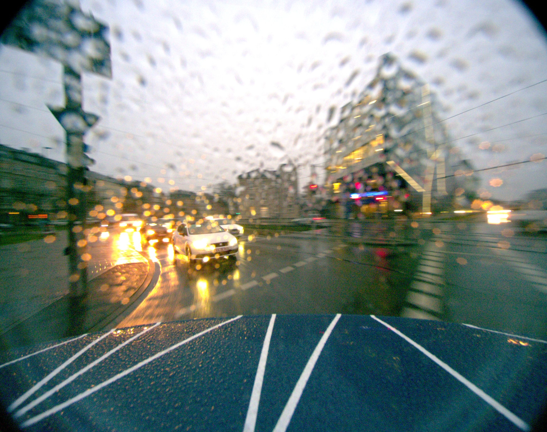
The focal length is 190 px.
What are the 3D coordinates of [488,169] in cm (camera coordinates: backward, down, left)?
(-1942, -496, -2164)

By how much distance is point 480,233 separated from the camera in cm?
1181

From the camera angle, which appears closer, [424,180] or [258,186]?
[424,180]

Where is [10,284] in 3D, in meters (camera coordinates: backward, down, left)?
(-5.03, 1.74, 6.91)

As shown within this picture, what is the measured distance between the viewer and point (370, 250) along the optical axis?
8106 millimetres

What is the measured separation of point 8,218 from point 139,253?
208ft

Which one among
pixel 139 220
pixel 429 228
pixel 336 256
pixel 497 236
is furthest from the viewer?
pixel 139 220

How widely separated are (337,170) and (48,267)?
159 ft

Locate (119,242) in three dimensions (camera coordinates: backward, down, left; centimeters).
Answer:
(-1435, 181, 1162)

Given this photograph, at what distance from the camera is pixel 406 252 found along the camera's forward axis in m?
7.49

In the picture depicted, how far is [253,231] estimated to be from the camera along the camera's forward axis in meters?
18.0

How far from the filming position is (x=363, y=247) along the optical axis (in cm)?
845

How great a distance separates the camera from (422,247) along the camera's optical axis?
7937 millimetres

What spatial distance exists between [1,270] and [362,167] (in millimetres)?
35036

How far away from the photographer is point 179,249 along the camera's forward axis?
7519 mm

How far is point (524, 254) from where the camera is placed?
6.38 metres

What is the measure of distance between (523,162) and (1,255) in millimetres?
37474

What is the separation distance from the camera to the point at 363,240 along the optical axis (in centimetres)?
986

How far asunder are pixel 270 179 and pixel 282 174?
409 centimetres

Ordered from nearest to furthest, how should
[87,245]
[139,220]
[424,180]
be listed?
[87,245] → [139,220] → [424,180]

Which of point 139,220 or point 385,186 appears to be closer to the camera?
point 139,220

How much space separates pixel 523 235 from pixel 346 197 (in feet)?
97.7

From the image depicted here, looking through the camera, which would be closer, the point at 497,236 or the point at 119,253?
the point at 119,253
